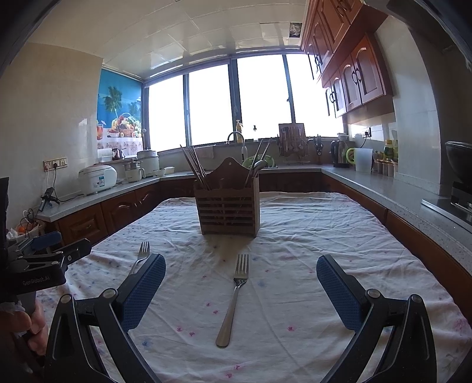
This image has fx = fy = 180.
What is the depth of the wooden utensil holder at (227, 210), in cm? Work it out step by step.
Actual span ~ 19.1 cm
Opposite edges: (226, 158), (226, 234)
Apparent span = 234 - 158 = 76 px
Distance from the camera = focal length * actual span / apparent span = 180 * 19.1 / 76 = 45.2 cm
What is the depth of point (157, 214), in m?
0.648
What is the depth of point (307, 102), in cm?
180.2
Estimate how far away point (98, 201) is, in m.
0.907
